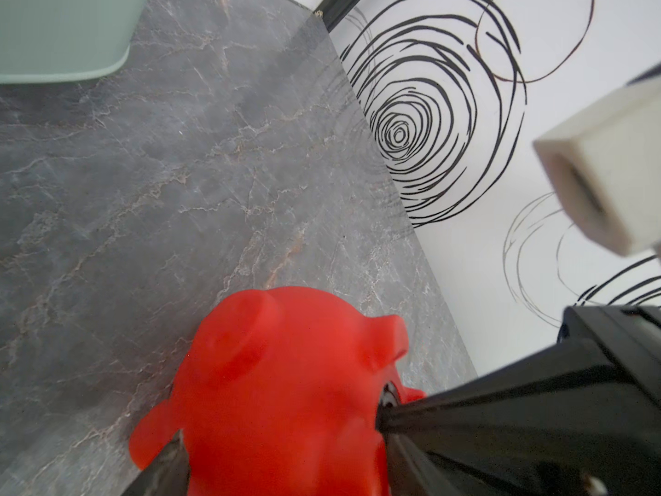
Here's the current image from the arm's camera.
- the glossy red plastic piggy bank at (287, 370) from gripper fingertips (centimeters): 2.2
